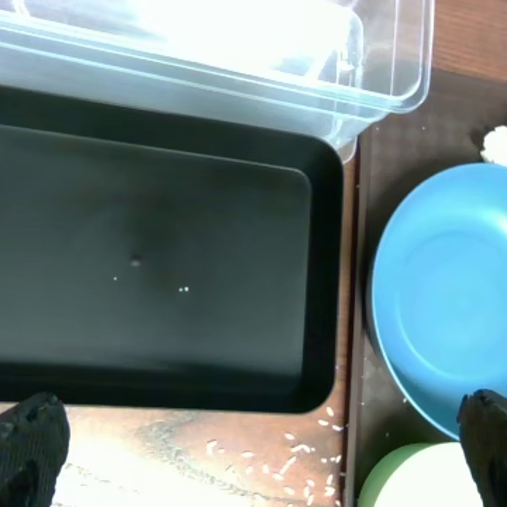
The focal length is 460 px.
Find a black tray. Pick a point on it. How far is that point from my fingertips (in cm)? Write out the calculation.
Where the fingertips would meet: pixel (256, 415), depth ≈ 9.5 cm
Black tray: pixel (109, 268), depth ≈ 31.0 cm
Forward = object depth - fingertip depth = 31.0 - 9.5 = 21.5 cm
Right of the fingertips ≈ -10.2 cm
Down from the fingertips ≈ -2.4 cm
Straight-line distance = sqrt(forward^2 + right^2 + down^2) = sqrt(21.5^2 + (-10.2)^2 + (-2.4)^2) = 23.9 cm
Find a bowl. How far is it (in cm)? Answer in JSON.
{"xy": [493, 296], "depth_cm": 36.9}
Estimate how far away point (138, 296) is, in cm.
31.1
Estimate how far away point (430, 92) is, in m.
0.390
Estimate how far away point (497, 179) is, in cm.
34.8
